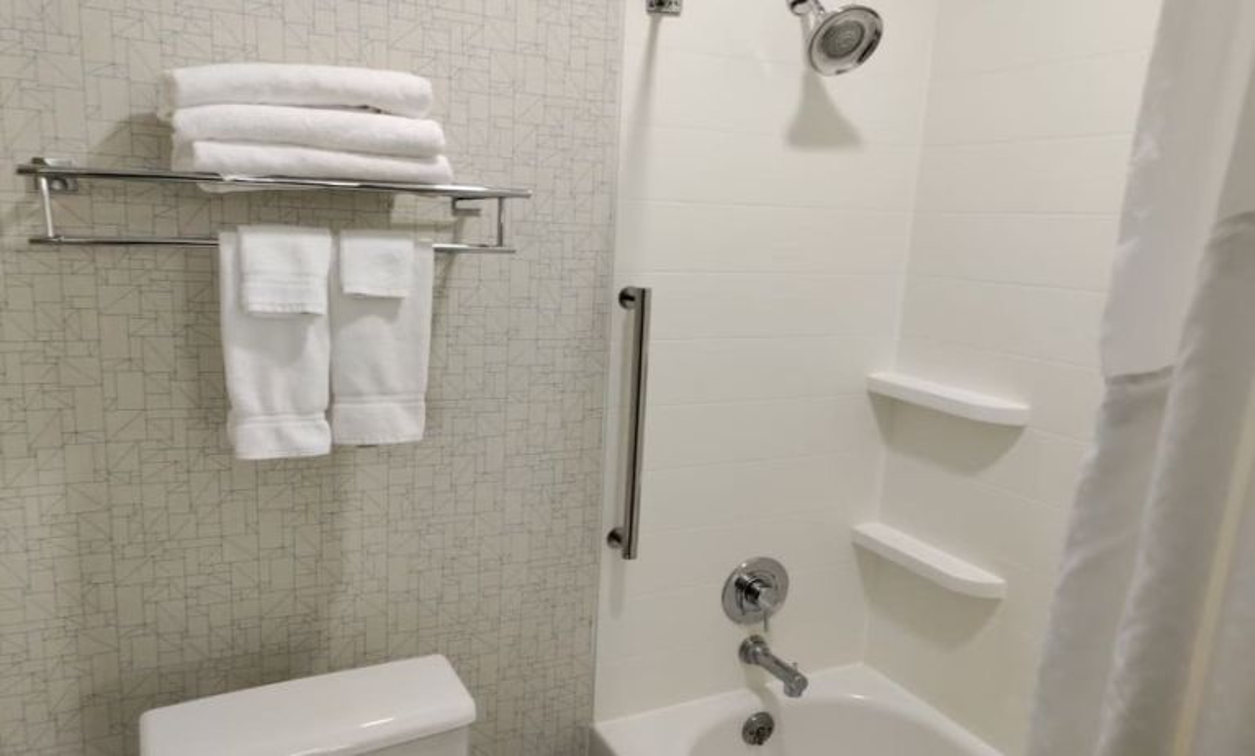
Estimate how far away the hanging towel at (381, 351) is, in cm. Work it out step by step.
Edge pixels: (382, 232), (381, 444)
Actual span ~ 35.9 cm
Span in pixels = sqrt((382 - 381)**2 + (444 - 232)**2) = 212 px
Focal length ~ 830 px
Depth = focal length * actual span / span in pixels = 830 * 35.9 / 212 = 140.6 cm
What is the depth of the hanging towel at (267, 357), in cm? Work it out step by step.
Edge pixels: (273, 226), (273, 459)
Actual span ~ 36.8 cm
Span in pixels = 459 - 226 = 233 px
Depth = focal length * actual span / span in pixels = 830 * 36.8 / 233 = 131.1 cm
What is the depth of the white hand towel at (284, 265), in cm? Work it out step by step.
Edge pixels: (239, 270), (329, 270)
Actual span ~ 14.0 cm
Span in pixels = 329 - 239 = 90 px
Depth = focal length * actual span / span in pixels = 830 * 14.0 / 90 = 129.1 cm
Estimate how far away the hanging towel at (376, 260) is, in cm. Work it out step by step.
Edge pixels: (338, 264), (414, 264)
Actual span ~ 12.5 cm
Span in pixels = 414 - 338 = 76 px
Depth = focal length * actual span / span in pixels = 830 * 12.5 / 76 = 136.5 cm
